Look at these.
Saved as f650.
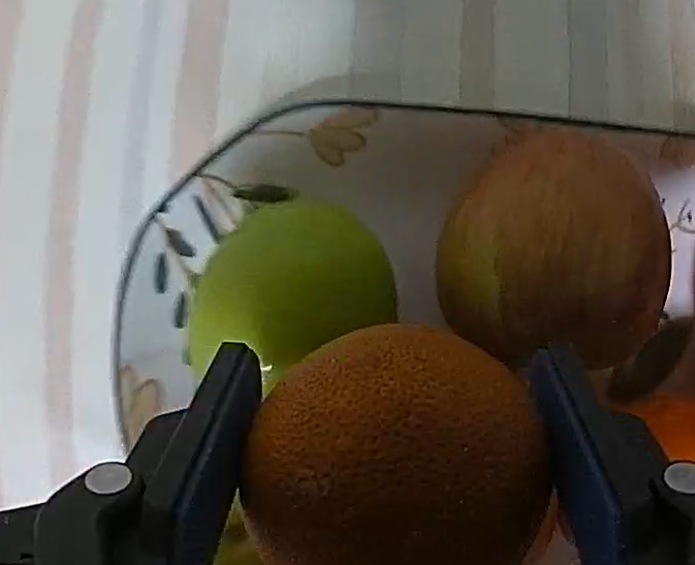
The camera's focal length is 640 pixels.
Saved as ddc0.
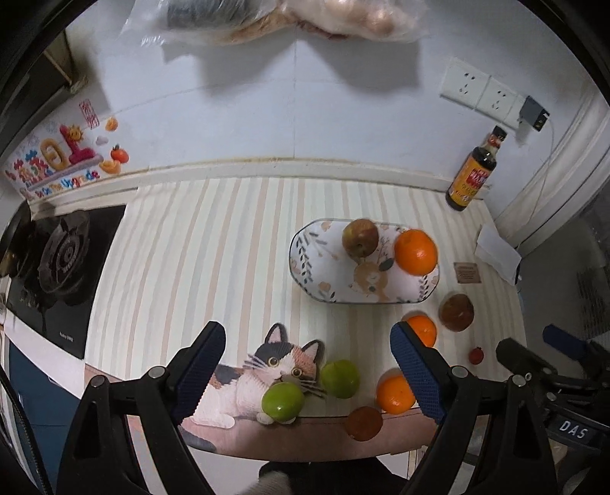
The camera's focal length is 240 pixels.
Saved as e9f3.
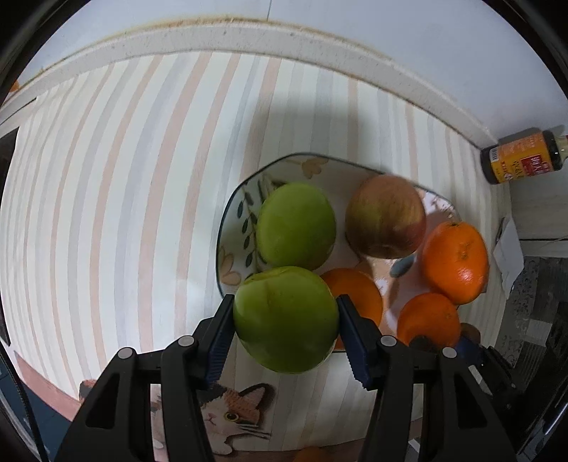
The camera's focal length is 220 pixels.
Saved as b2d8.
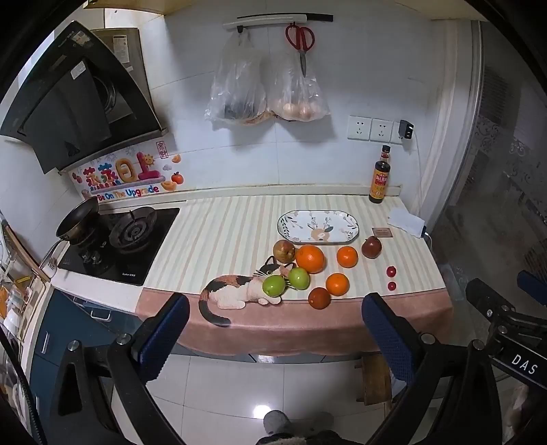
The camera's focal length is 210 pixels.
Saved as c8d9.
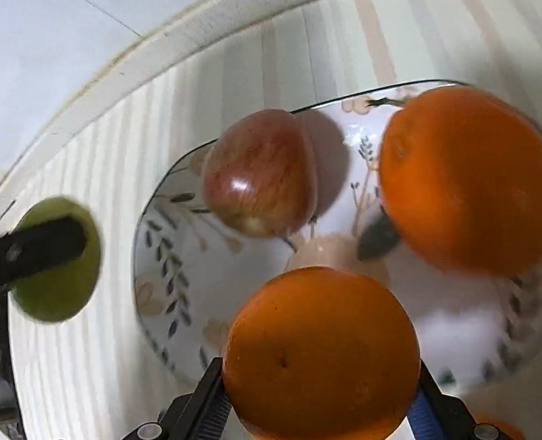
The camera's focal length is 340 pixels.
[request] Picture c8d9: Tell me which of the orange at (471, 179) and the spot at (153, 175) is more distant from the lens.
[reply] the spot at (153, 175)
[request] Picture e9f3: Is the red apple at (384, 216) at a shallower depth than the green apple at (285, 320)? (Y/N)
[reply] N
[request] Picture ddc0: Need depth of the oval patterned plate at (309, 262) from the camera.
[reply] 0.405 m
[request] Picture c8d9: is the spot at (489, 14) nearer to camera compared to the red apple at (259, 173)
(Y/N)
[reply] N
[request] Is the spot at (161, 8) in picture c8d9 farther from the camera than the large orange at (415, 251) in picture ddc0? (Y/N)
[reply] N
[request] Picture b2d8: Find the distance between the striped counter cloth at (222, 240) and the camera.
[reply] 0.712 m
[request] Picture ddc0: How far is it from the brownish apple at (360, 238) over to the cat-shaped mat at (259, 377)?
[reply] 0.272 m
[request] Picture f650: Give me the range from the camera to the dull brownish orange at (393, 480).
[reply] 0.095 m
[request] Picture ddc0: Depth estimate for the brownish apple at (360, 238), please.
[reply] 0.368 m
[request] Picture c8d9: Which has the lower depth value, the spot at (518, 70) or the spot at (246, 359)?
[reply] the spot at (246, 359)
